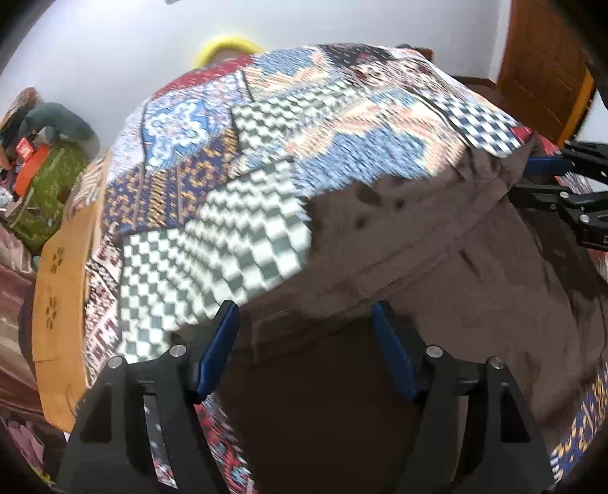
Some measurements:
Query: Judging from the image, how far is the dark brown garment near <437, 274> from the surface at <247, 224>? Reply in plain English. If it isn't there, say "none".
Result: The dark brown garment near <437, 274> and the surface at <247, 224> sit about 0.146 m from each other.
Query: please estimate depth for the surface at <433, 213>
Reply in plain English.
Result: From the viewpoint of this photo, the surface at <433, 213> is 0.135 m away.
Query: Of the surface at <450, 230> and the patchwork bedspread near <236, 213>, is the latter farther from the camera? Write 1 for yes and 0 for no. If it isn't there, say "none".
Result: 1
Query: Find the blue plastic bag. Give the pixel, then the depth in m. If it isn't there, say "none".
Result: none
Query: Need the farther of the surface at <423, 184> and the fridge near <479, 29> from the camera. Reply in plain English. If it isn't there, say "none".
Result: none
